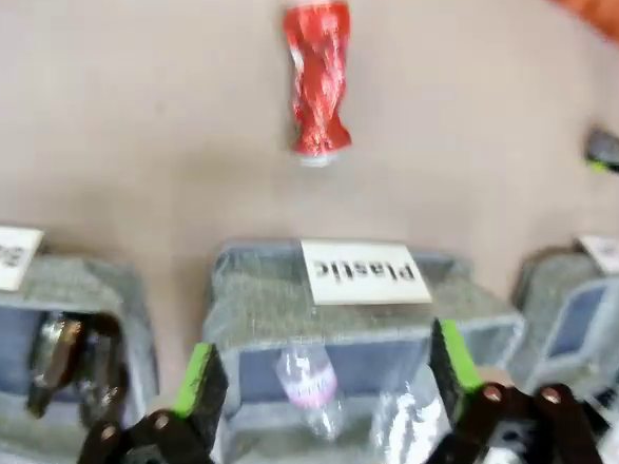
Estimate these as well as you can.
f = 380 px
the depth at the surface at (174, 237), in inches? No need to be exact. ~13 in
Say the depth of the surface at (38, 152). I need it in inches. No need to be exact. ~10 in
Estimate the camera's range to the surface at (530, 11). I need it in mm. ~318 mm
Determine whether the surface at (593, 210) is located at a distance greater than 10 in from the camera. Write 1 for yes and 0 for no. 1
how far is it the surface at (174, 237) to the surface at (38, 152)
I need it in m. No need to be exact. ~0.15 m
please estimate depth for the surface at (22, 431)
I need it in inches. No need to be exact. ~13 in
